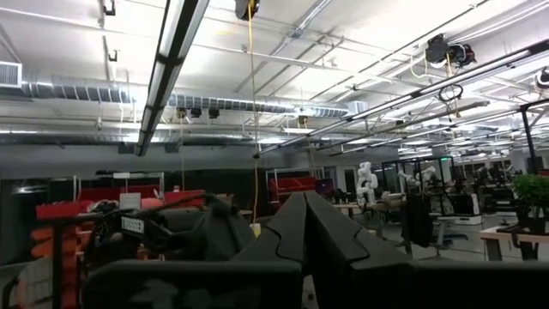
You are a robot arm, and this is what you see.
In this image, the depth of the surface at x=207, y=120 is roughly 504 cm.
The camera sees the surface at x=197, y=135 at a depth of 502 cm.
The 3D distance between the surface at x=296, y=129 and the surface at x=201, y=93 comes to 218 cm.
The camera is separated from the surface at x=201, y=93 by 381 cm.
Ranking the surface at x=296, y=129 and the surface at x=509, y=35 by depth, the farther comes out as the surface at x=296, y=129.
In camera coordinates, the surface at x=412, y=148 has a depth of 569 cm.
